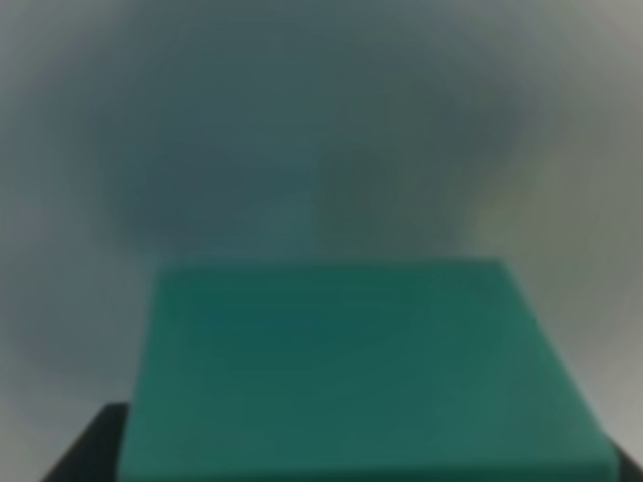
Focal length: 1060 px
**depth of pixel (535, 149)
Give it in cm. Leave out the unit.**
14.4

**depth of pixel (86, 348)
Give it in cm. Leave out the unit.**
15.0

**depth of pixel (311, 180)
Give it in cm. Leave out the unit.**
14.3

**depth of pixel (200, 215)
Give it in cm. Leave out the unit.**
14.3

**depth of pixel (453, 156)
Give it in cm. Leave out the unit.**
14.3

**depth of pixel (34, 96)
Give it in cm. Leave out the unit.**
13.3

**How far does pixel (34, 96) sit from pixel (535, 149)? Give it in cm. Leave out the unit.**
6.6

